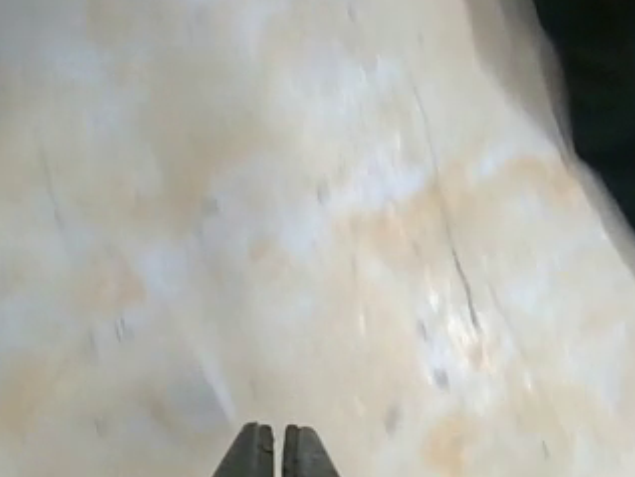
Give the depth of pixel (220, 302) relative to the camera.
16.8 centimeters.
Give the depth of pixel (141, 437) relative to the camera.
16.6 centimeters.
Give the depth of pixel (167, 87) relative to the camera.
16.2 centimeters.
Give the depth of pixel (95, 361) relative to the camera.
16.2 centimeters.
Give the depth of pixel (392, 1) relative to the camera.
17.2 centimeters.
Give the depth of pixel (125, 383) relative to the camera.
16.4 centimeters.
